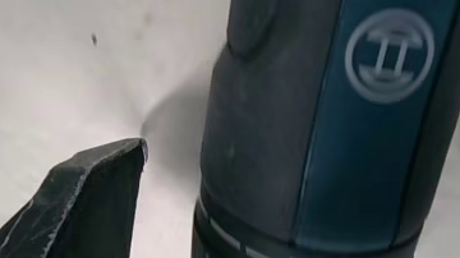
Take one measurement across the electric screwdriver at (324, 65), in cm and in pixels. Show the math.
True span ≈ 3.6 cm
Opposite edges: (228, 37), (458, 105)
Span in the image = √((458 - 228)² + (105 - 37)²) = 240 px
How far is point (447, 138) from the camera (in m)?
0.078
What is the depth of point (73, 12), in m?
0.096
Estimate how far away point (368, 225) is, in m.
0.075
